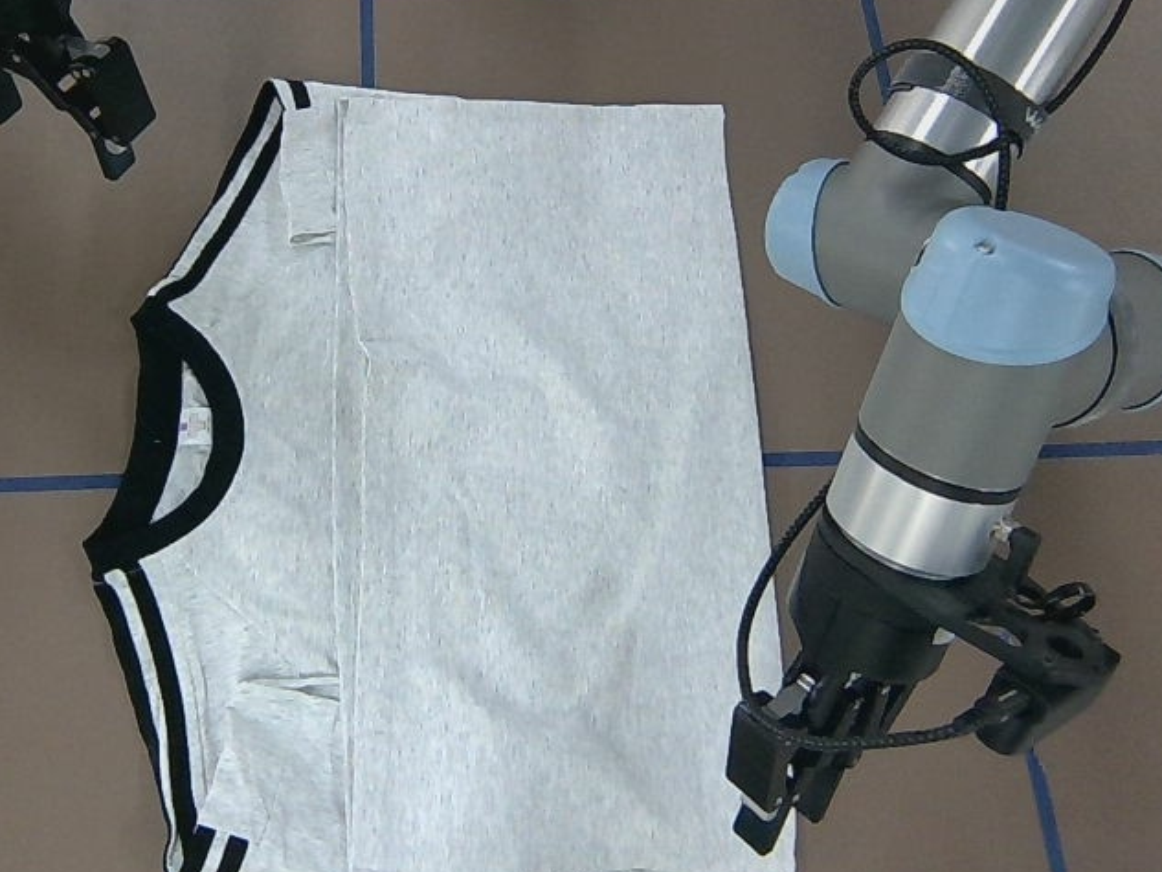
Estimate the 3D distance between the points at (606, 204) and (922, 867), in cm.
46.9
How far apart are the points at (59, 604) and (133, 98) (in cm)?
32.1
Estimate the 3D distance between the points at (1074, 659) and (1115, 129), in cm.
57.5
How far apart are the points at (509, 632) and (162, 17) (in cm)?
53.3
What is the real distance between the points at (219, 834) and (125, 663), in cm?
12.1
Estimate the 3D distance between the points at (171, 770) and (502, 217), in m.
0.42
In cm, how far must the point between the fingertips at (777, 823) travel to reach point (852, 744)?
6.1
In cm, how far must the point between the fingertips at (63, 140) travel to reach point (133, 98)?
9.3
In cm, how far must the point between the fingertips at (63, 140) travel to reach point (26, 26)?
12.7
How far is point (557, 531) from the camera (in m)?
0.82
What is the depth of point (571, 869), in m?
0.73
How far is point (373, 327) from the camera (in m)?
0.86
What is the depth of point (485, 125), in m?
0.93
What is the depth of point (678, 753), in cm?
76.0
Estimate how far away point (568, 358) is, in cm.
85.9
